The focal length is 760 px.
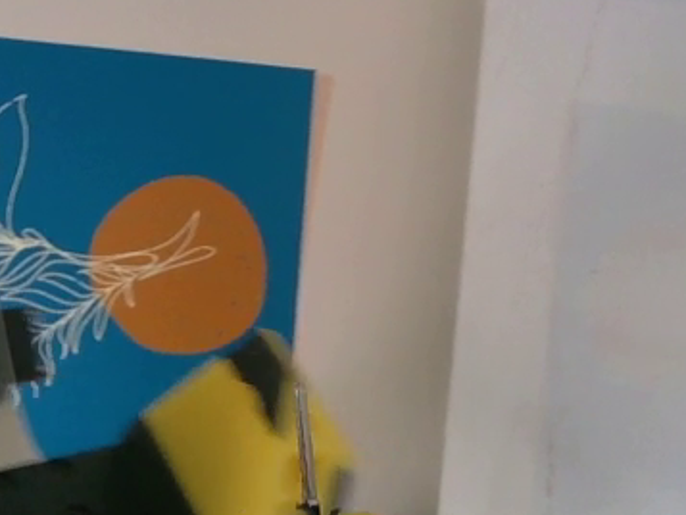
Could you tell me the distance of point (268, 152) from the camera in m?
0.686

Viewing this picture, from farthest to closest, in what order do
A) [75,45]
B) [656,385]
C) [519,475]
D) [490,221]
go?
[75,45] > [490,221] > [519,475] > [656,385]

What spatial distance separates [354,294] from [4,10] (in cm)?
39.7

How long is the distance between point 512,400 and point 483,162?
0.198 metres

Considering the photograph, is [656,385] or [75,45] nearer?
[656,385]

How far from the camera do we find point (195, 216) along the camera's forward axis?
678 mm

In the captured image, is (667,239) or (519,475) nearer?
(667,239)

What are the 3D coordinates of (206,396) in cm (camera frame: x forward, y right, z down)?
(17.4, -3.2, 3.3)

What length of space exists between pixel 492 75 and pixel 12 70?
1.343 feet

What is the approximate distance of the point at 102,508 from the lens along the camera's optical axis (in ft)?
0.622

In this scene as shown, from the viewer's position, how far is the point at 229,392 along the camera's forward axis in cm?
16.6

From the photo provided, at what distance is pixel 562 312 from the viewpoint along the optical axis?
45.0cm

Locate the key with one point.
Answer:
[308,452]

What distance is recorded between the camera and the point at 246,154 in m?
0.683

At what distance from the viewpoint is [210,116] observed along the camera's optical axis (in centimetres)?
67.7

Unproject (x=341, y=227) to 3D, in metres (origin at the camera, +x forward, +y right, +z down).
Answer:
(0.699, -0.002, -0.027)

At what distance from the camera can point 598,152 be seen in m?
0.423

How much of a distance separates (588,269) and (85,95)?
1.505 ft
